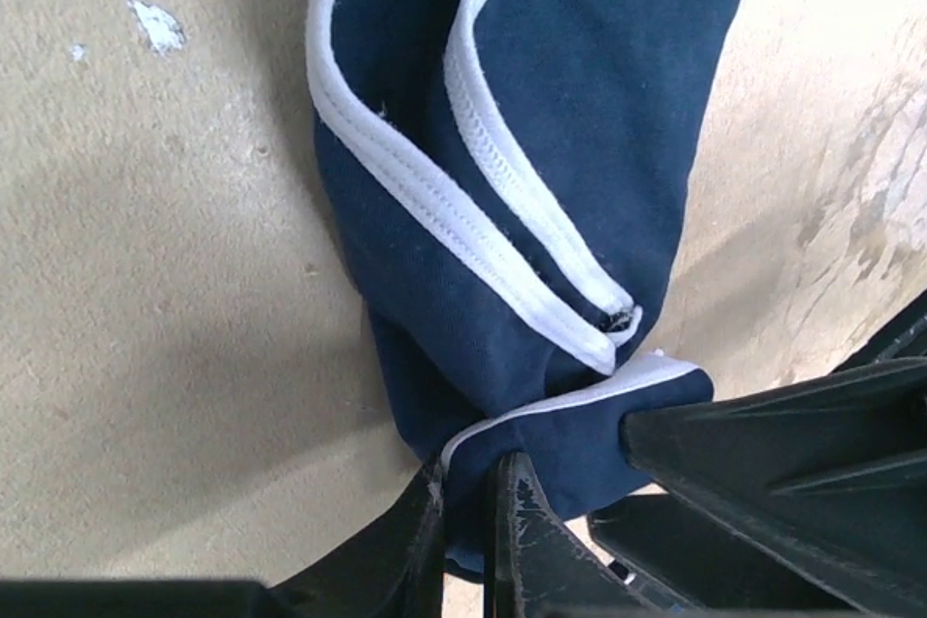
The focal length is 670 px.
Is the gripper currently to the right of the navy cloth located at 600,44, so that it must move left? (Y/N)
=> N
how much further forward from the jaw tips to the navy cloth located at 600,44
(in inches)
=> 1.9
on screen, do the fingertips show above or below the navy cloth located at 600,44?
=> below
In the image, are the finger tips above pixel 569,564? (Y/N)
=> Y
